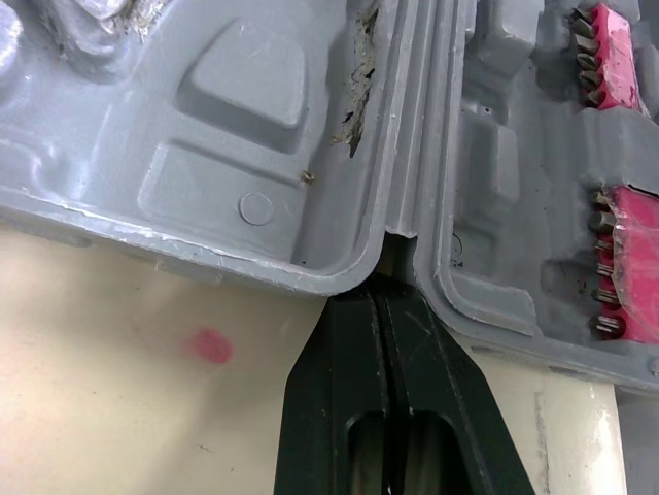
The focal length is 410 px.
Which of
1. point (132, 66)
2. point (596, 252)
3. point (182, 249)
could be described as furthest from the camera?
point (596, 252)

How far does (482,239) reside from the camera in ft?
0.383

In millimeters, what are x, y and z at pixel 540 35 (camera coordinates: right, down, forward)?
(73, -74, 143)

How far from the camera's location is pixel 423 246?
8.4cm

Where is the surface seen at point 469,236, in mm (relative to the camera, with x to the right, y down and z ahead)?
(38, -3, 115)

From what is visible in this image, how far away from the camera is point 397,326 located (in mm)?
69

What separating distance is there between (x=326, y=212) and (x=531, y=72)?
10.1cm

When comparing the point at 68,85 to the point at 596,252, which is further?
the point at 596,252

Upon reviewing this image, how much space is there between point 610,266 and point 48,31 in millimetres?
147

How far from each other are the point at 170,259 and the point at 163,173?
0.031 meters

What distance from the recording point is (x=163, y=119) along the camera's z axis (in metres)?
0.093

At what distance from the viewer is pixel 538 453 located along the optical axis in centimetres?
11.8

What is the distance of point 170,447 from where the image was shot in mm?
87

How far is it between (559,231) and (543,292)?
20mm

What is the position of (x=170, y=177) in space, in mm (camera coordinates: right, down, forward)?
(-37, -15, 92)

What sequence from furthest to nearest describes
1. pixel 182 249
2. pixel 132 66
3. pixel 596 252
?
1. pixel 596 252
2. pixel 132 66
3. pixel 182 249

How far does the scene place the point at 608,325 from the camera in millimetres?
108

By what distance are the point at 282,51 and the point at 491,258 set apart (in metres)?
0.080

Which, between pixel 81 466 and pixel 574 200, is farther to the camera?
pixel 574 200

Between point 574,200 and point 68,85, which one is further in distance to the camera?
point 574,200

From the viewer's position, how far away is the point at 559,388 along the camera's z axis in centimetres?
12.3

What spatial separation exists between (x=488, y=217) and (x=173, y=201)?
0.275ft

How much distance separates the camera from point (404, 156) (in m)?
0.089
